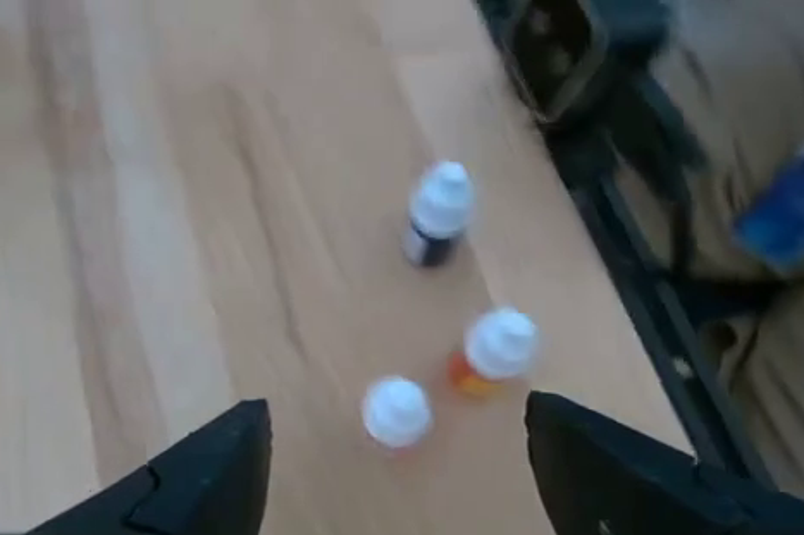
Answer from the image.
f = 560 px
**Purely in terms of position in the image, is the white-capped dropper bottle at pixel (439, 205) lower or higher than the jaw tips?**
In the image, the white-capped dropper bottle at pixel (439, 205) appears higher than the jaw tips.

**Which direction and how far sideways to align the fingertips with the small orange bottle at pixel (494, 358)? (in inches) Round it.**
1 inch right, approximately.

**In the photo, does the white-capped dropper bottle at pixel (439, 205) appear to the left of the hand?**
No

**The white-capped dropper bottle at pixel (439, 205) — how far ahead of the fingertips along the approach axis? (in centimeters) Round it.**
Looks like 6 centimeters.

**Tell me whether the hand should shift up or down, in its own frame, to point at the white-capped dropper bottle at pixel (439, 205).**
The gripper should go up.

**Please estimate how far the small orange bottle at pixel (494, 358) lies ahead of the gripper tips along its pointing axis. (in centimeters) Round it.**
Around 4 centimeters to go.

